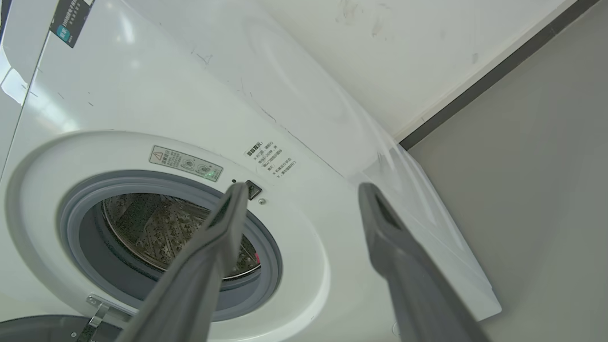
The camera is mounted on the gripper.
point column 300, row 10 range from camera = 73.9 cm.
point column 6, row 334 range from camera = 40.2 cm.
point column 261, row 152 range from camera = 29.6 cm.
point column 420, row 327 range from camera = 6.2 cm.
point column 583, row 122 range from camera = 56.2 cm.
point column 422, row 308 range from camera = 6.5 cm.
